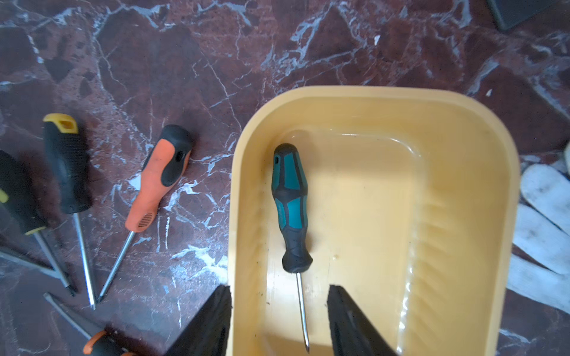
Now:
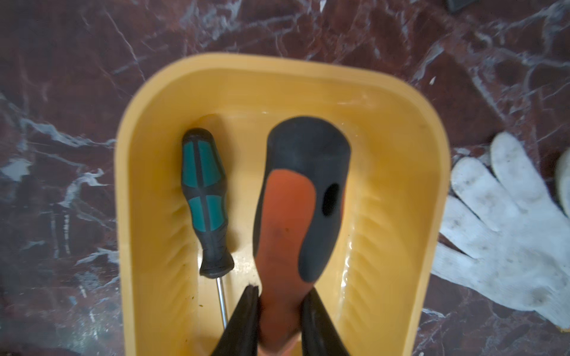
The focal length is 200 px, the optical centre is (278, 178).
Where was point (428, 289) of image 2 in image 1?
[505, 303]
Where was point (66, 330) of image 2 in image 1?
[158, 315]
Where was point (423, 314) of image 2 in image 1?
[501, 336]
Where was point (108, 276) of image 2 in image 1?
[194, 270]
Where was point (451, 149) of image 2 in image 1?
[518, 156]
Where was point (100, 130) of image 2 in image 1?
[198, 150]
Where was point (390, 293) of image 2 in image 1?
[462, 297]
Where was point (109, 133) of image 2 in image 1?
[205, 152]
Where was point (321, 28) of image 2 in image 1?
[376, 57]
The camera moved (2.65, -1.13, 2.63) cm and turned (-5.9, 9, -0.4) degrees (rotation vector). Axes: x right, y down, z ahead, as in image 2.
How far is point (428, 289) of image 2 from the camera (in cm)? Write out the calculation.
In image 1: (505, 303)
Lens distortion: small, but non-square pixels can throw off triangulation
Depth by eye ≈ 19.6 cm
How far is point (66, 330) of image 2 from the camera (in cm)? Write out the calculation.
In image 1: (158, 315)
Lens distortion: small, but non-square pixels can throw off triangulation
Depth by eye ≈ 17.6 cm
